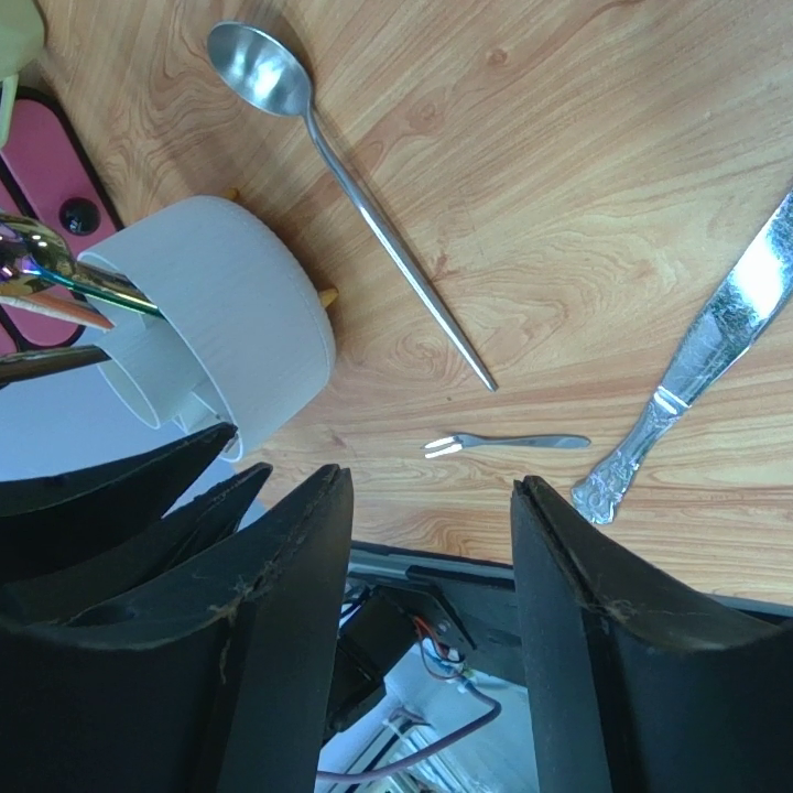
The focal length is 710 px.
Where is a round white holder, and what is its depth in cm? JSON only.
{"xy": [227, 361], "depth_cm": 37.2}
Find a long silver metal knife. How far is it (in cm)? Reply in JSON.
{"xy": [746, 301], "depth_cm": 23.2}
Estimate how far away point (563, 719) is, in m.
0.083
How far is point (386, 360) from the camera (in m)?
0.437
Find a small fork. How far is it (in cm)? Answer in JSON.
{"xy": [457, 442], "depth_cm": 43.0}
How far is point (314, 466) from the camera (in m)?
0.657
